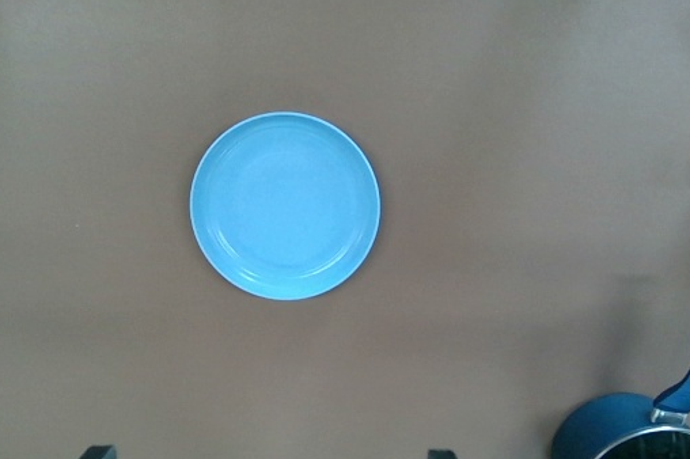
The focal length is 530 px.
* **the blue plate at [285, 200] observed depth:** 0.567 m
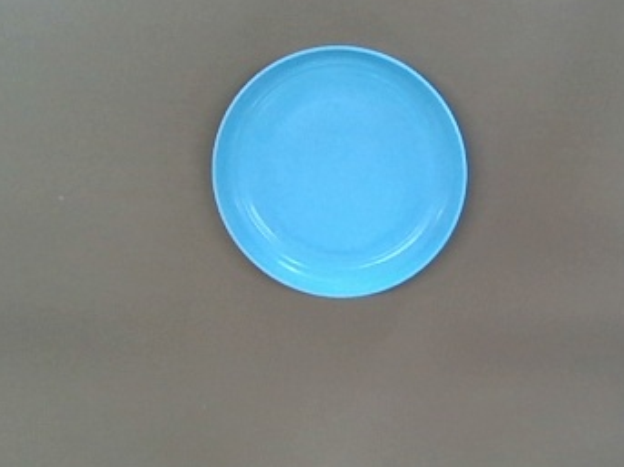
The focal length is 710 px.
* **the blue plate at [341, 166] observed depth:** 0.567 m
